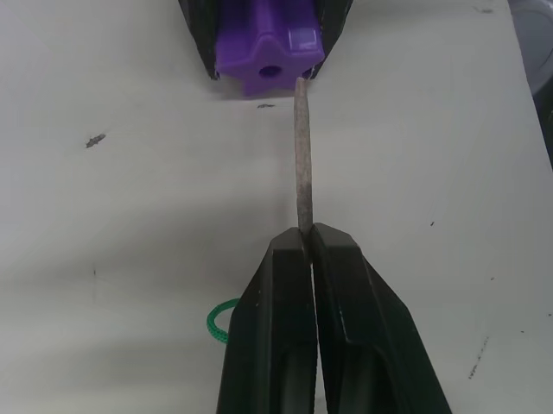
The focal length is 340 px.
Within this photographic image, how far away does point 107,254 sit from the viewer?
115 millimetres

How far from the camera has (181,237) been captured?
0.117m

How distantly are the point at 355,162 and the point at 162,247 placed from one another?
2.91 inches

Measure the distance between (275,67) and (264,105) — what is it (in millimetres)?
17

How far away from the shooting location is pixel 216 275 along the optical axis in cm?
11.5

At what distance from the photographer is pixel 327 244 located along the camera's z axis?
78mm

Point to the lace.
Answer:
(302,155)

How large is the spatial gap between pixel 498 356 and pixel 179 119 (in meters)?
0.140

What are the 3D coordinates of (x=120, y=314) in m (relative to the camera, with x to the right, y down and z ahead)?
(-0.052, 0.036, 0.112)

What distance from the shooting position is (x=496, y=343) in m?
0.117

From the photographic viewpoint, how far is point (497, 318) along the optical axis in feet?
0.387

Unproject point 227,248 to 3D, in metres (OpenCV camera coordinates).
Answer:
(-0.017, 0.015, 0.117)

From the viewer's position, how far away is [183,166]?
0.398ft

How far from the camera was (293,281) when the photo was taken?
68 millimetres
